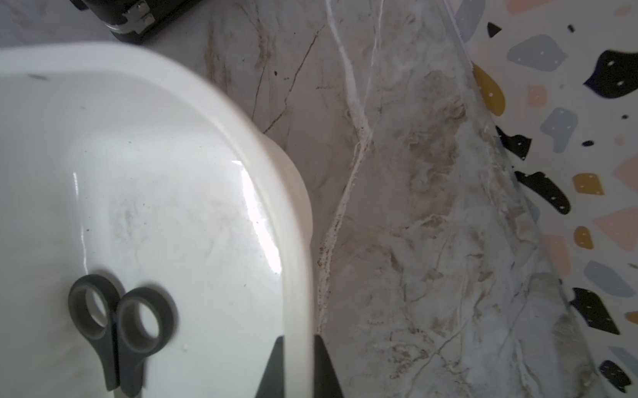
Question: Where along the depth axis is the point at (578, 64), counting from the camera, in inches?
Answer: approx. 8.3 inches

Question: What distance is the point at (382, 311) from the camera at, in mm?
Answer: approx. 249 millimeters

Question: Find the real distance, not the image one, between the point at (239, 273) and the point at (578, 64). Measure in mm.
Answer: approx. 280 millimeters

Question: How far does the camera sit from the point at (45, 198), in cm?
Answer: approx. 11.0 centimeters

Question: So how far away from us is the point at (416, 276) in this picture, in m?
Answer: approx. 0.256 meters

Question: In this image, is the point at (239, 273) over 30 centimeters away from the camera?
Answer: nope

